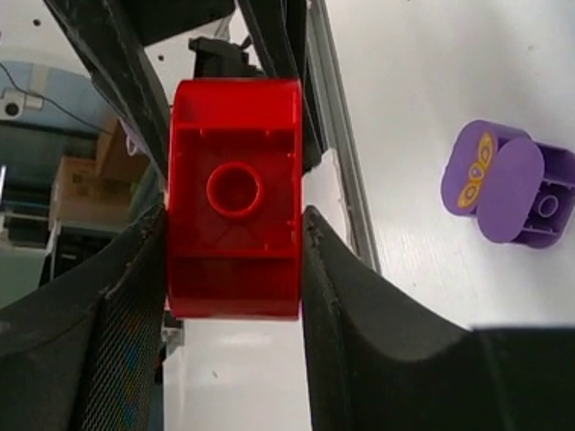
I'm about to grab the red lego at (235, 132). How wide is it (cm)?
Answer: 3.0 cm
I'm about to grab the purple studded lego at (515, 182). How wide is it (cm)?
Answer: 8.1 cm
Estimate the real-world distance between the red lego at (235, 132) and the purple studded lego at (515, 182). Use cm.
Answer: 25.8 cm
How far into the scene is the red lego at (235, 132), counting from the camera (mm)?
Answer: 135 mm
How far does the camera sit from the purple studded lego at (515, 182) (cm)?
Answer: 34.2 cm
